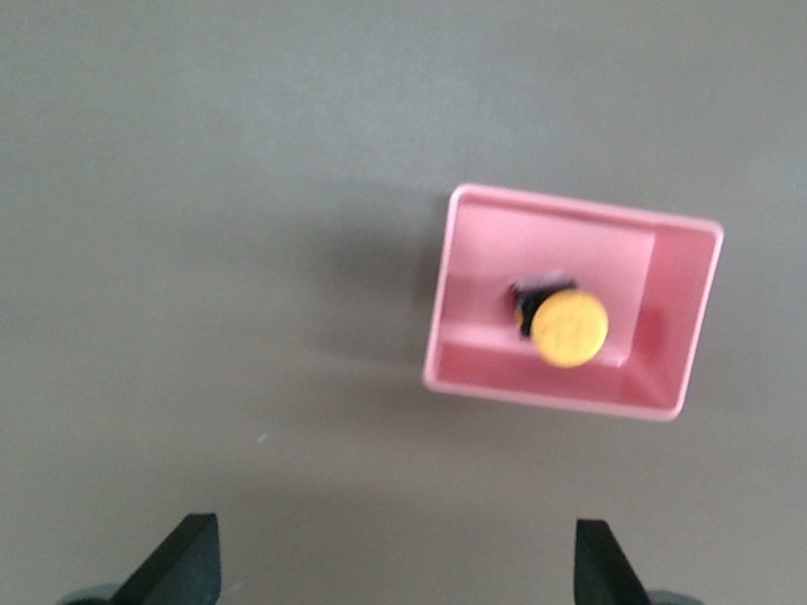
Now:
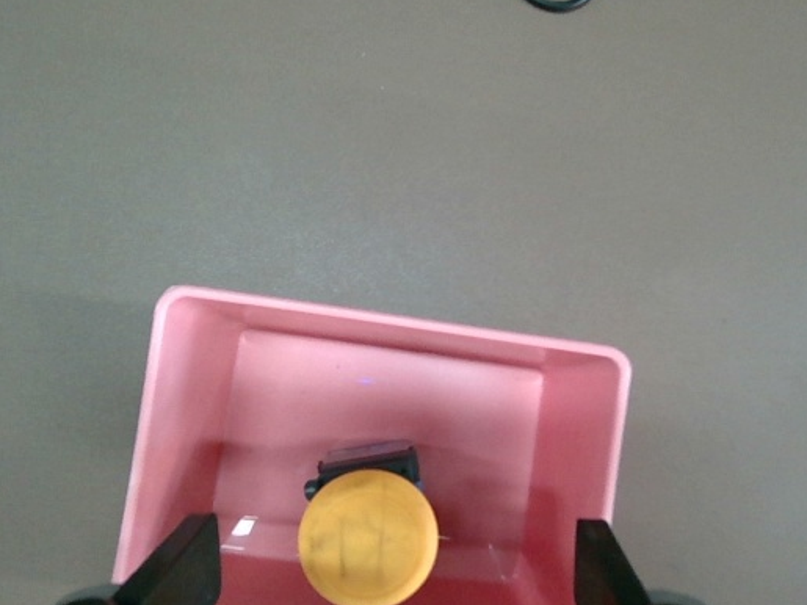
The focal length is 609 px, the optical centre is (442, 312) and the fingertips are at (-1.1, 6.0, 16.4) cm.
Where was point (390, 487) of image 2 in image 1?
[584, 299]
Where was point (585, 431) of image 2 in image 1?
[687, 273]
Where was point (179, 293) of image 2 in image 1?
[463, 189]
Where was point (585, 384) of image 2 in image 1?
[689, 245]
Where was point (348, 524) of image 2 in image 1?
[562, 319]
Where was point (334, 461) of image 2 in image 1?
[527, 287]
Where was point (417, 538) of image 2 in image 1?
[597, 328]
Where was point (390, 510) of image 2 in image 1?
[584, 312]
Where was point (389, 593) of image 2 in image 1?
[579, 357]
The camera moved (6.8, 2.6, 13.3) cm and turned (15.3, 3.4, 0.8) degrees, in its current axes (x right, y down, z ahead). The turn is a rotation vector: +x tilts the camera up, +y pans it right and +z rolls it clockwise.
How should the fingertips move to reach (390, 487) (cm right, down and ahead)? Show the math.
Same point in image 1: (584, 299)
Lens distortion: small
With the camera's turn undone = (584, 299) rotated by (-15.3, -3.4, -0.8) degrees = (551, 462)
Disparity in x = 551 - 390 = 161 px
Pixels from centre = 551 - 442 = 109 px
Depth = (focal length * move right - pixels from centre * move ahead) / disparity = (609 * 6.8 - 109 * 13.3) / 161 = (4141.2 - 1449.7) / 161 = 2691.5 / 161 = 16.7 cm
Right of the camera = (x - centre x) * depth / focal length = (390 - 442) * 16.7 / 609 = -1.4 cm
Down from the camera = (y - centre y) * depth / focal length = (487 - 312) * 16.7 / 609 = 4.8 cm
From the fingertips = (right, down, depth) - fingertips = (-1.4, 4.8, 16.7) - (-1.1, 6.0, 16.4) = (-0.3, -1.2, 0.3) cm
Between the fingers? maybe
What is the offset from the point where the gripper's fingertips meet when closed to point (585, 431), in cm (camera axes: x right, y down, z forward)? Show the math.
Same point in image 1: (687, 273)
Lens distortion: small
With the camera's turn undone = (687, 273) rotated by (-15.3, -3.4, -0.8) degrees = (650, 433)
Disparity in x = 650 - 585 = 65 px
Pixels from centre = 650 - 442 = 208 px
Depth = (focal length * move right - pixels from centre * move ahead) / disparity = (609 * 6.8 - 208 * 13.3) / 65 = (4141.2 - 2766.4) / 65 = 1374.8 / 65 = 21.2 cm
Right of the camera = (x - centre x) * depth / focal length = (585 - 442) * 21.2 / 609 = 5.0 cm
Down from the camera = (y - centre y) * depth / focal length = (431 - 312) * 21.2 / 609 = 4.1 cm
From the fingertips = (right, down, depth) - fingertips = (5.0, 4.1, 21.2) - (-1.1, 6.0, 16.4) = (6.1, -1.9, 4.8) cm
Between the fingers? no
